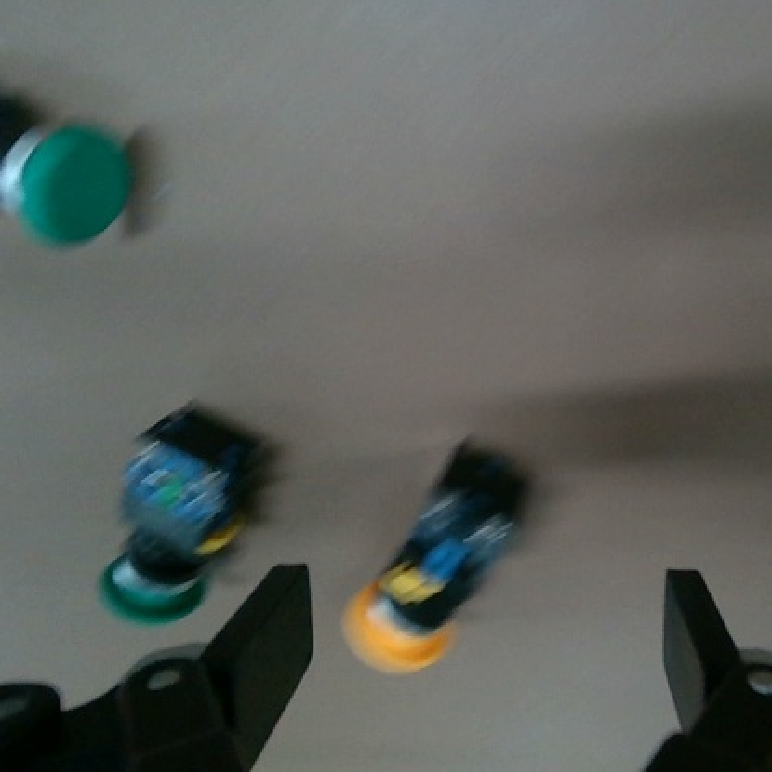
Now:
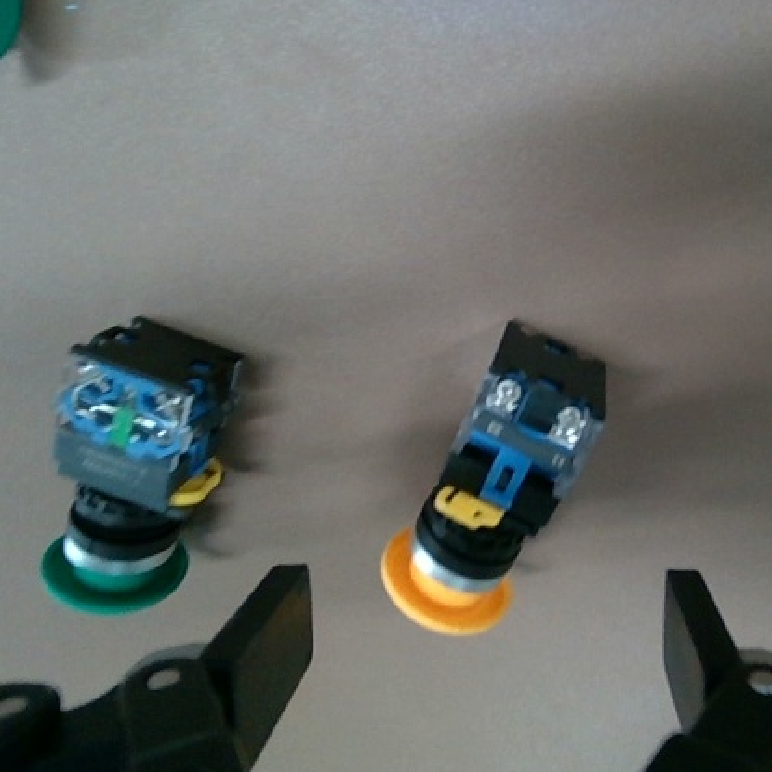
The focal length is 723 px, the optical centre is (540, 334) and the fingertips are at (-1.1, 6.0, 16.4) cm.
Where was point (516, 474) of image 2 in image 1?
[450, 561]
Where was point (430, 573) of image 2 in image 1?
[383, 625]
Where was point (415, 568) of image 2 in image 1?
[370, 623]
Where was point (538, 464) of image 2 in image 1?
[471, 553]
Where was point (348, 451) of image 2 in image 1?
[339, 515]
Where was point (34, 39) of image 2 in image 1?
[134, 210]
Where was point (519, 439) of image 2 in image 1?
[456, 535]
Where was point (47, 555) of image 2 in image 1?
[101, 577]
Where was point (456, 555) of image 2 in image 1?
[404, 612]
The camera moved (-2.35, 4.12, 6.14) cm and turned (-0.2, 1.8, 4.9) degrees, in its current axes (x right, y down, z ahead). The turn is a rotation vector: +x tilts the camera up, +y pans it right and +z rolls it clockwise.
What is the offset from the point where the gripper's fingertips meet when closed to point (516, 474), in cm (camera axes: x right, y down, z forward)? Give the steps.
Match in image 1: (450, 561)
Lens distortion: small
Without the rotation = (450, 561) rotated by (0.2, -1.8, -4.9) degrees = (447, 567)
Shift in y = 567 - 474 = 93 px
Pixels from centre = 567 - 334 = 233 px
Depth = (focal length * move down - pixels from centre * move ahead) / shift = (723 * 4.12 - 233 * 6.14) / 93 = (2978.76 - 1430.62) / 93 = 1548.14 / 93 = 16.6 cm
Right of the camera = (x - centre x) * depth / focal length = (516 - 540) * 16.6 / 723 = -0.6 cm
Down from the camera = (y - centre y) * depth / focal length = (474 - 334) * 16.6 / 723 = 3.2 cm
From the fingertips = (right, down, depth) - fingertips = (-0.6, 3.2, 16.6) - (-1.1, 6.0, 16.4) = (0.5, -2.8, 0.2) cm
Would the fingertips close on that exact spot? no
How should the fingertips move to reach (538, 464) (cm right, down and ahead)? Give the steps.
Match in image 1: (471, 553)
Lens distortion: small
Without the rotation = (471, 553) rotated by (0.2, -1.8, -4.9) degrees = (467, 557)
Shift in y = 557 - 464 = 93 px
Pixels from centre = 557 - 334 = 223 px
Depth = (focal length * move down - pixels from centre * move ahead) / shift = (723 * 4.12 - 223 * 6.14) / 93 = (2978.76 - 1369.22) / 93 = 1609.54 / 93 = 17.3 cm
Right of the camera = (x - centre x) * depth / focal length = (538 - 540) * 17.3 / 723 = 0.0 cm
Down from the camera = (y - centre y) * depth / focal length = (464 - 334) * 17.3 / 723 = 3.1 cm
From the fingertips = (right, down, depth) - fingertips = (0.0, 3.1, 17.3) - (-1.1, 6.0, 16.4) = (1.1, -2.9, 0.9) cm
Would the fingertips close on that exact spot? no
